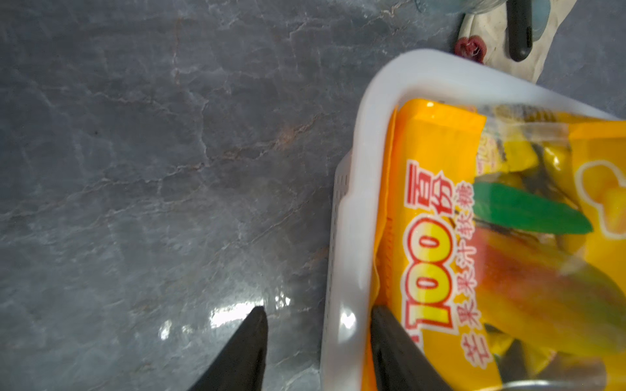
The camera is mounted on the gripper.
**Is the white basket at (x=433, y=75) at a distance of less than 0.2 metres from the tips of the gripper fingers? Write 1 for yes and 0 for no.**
1

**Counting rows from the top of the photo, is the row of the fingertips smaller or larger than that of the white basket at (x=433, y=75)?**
larger

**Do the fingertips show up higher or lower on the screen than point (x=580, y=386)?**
higher

